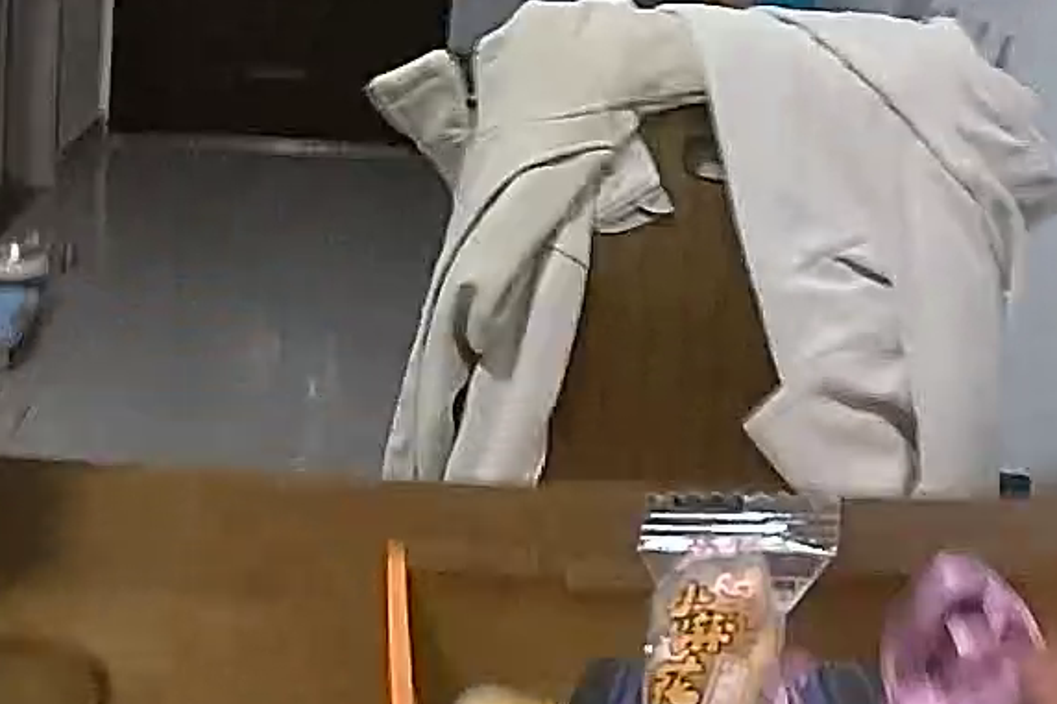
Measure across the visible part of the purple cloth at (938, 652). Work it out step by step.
Actual size ≈ 5.2 cm
Endpoints: (882, 645), (1034, 666)
Size in the image = √((1034 - 882)² + (666 - 645)²) = 153 px
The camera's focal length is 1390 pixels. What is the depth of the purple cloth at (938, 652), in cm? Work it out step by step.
Depth = focal length × actual size / size in the image = 1390 × 5.2 / 153 = 47.2 cm
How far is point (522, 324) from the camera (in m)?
1.144
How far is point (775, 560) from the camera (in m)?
0.173
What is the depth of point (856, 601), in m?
0.495
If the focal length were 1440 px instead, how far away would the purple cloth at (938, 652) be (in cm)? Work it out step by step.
Depth = focal length × actual size / size in the image = 1440 × 5.2 / 153 = 48.9 cm
